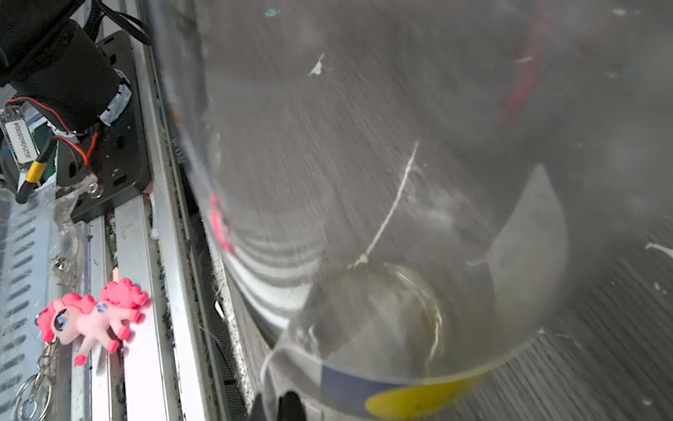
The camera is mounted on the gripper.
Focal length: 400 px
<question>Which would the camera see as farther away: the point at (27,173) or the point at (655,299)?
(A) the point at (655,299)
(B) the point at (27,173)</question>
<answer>(B) the point at (27,173)</answer>
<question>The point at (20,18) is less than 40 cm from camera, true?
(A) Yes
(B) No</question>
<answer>(A) Yes</answer>
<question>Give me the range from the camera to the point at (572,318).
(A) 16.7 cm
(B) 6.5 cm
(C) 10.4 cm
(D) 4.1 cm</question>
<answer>(A) 16.7 cm</answer>
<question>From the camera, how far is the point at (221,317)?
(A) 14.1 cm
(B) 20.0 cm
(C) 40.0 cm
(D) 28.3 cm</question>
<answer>(B) 20.0 cm</answer>
